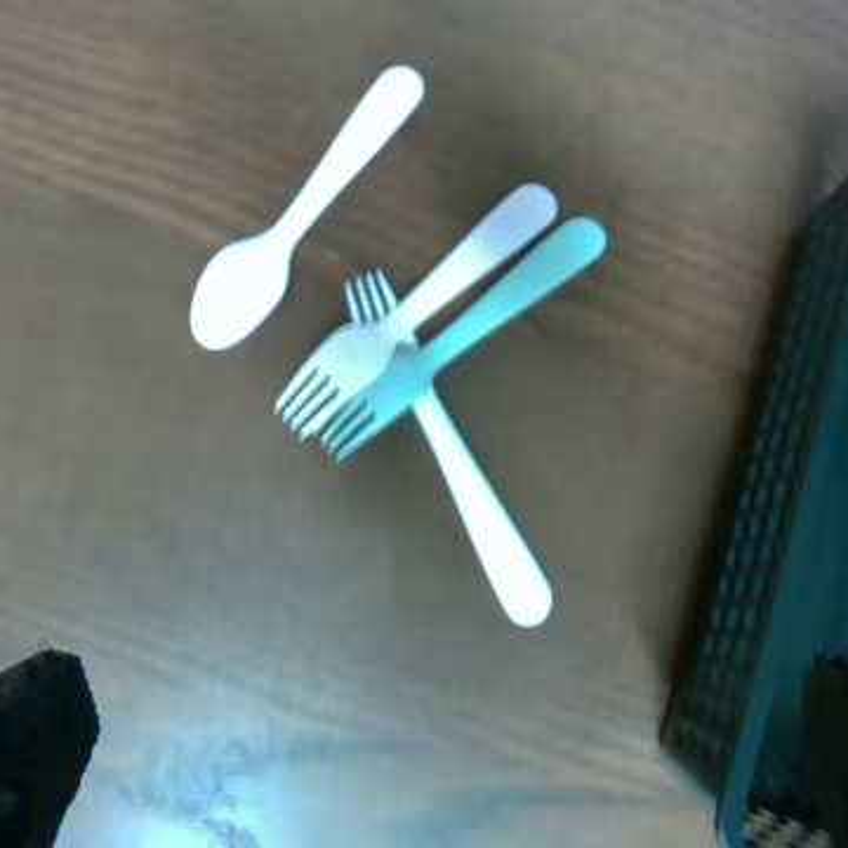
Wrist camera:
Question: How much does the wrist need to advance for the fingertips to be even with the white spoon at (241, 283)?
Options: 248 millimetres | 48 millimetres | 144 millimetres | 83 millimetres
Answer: 248 millimetres

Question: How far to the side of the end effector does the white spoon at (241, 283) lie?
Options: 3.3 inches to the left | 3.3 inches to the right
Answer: 3.3 inches to the left

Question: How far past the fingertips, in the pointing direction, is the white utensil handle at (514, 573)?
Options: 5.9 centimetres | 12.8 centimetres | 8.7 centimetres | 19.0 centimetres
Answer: 19.0 centimetres

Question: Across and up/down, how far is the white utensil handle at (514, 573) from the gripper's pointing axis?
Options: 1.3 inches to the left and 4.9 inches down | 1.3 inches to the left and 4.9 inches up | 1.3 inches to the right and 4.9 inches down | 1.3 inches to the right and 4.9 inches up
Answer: 1.3 inches to the right and 4.9 inches down

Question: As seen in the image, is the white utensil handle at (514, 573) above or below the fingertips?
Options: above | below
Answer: above

